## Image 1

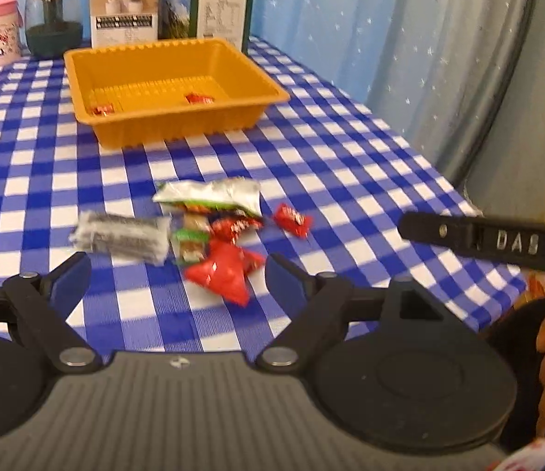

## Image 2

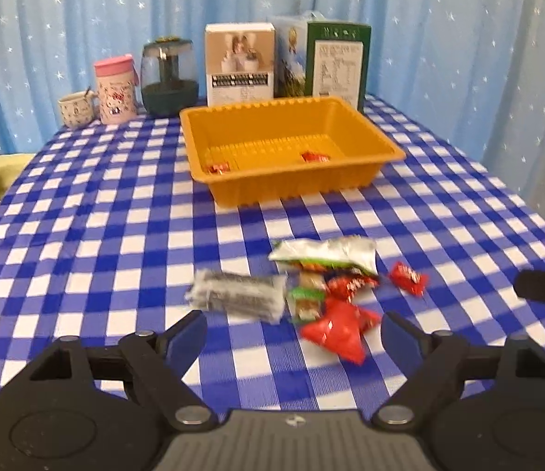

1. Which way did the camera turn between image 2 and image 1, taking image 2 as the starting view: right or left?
Right
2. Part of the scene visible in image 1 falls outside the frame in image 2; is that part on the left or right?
Right
